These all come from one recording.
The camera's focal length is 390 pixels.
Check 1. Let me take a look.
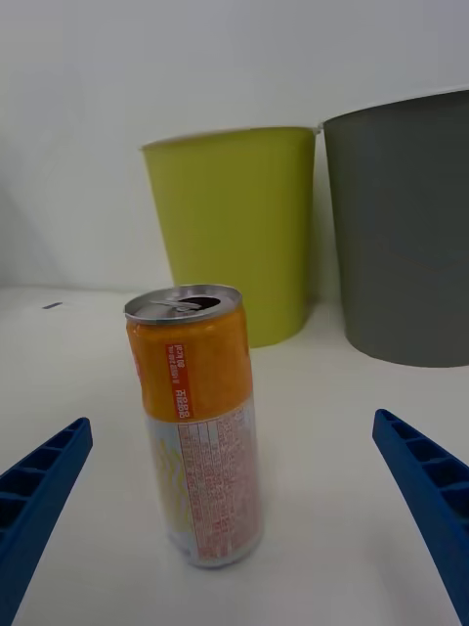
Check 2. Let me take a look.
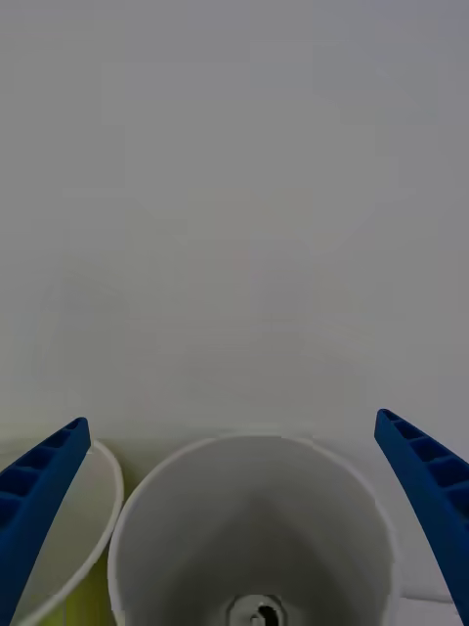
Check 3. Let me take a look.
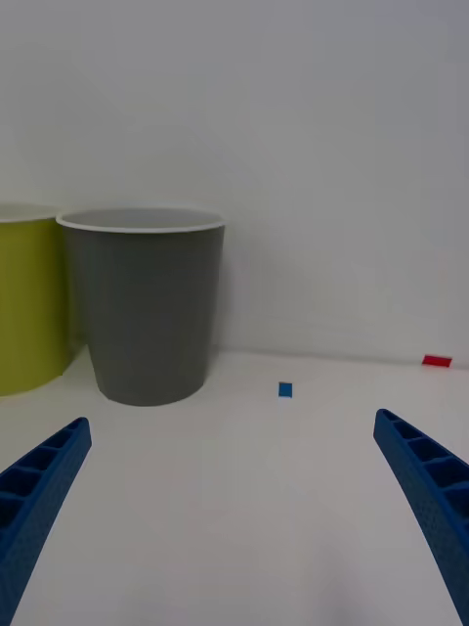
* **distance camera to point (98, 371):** 50.2cm
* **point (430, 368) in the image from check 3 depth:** 63.2cm
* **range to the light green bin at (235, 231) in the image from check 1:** 39.1cm
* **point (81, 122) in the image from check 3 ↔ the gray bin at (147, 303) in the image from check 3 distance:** 30.0cm
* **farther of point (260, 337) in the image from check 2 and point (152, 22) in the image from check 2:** point (260, 337) in the image from check 2
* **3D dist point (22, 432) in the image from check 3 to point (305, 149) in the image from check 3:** 50.5cm
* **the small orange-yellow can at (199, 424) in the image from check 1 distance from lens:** 15.9cm
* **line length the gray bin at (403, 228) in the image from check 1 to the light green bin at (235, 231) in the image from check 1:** 15.6cm
